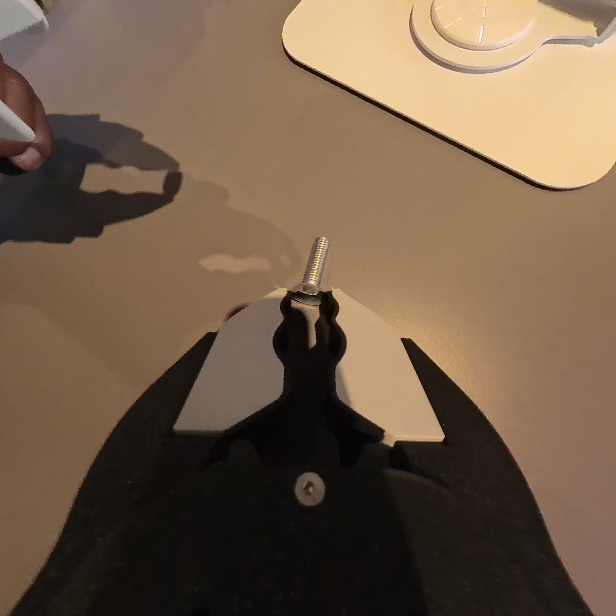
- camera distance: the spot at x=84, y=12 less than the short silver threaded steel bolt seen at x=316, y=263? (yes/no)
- no
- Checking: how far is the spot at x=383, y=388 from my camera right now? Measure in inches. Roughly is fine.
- 3 in
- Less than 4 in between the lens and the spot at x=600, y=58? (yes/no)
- no
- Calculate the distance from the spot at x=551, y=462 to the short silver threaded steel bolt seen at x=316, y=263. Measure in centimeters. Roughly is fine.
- 15 cm
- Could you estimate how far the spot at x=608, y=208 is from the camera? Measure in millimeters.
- 144 mm
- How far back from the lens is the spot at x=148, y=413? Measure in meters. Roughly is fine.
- 0.07 m
